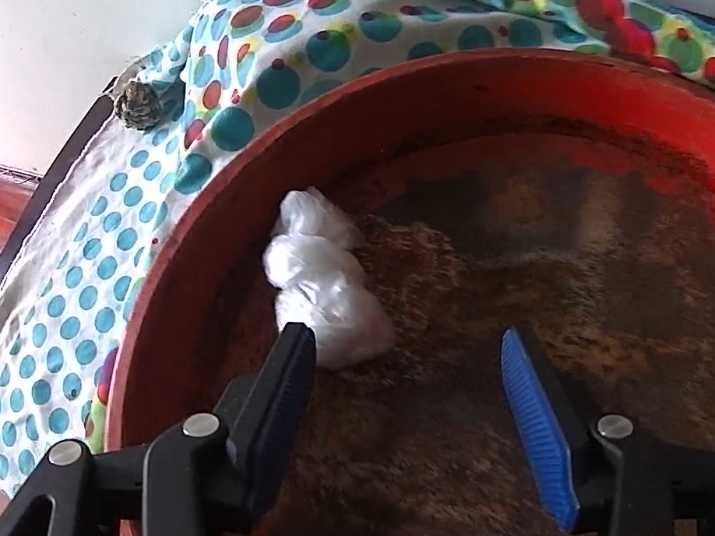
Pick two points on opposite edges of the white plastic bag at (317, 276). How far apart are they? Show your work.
Real size ≈ 6.9 cm
Endpoints: (289, 192), (348, 365)
Apparent size = √((348 − 289)² + (365 − 192)²) = 183 px
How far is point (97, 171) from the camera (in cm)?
45.0
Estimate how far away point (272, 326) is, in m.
0.19
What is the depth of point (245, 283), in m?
0.20
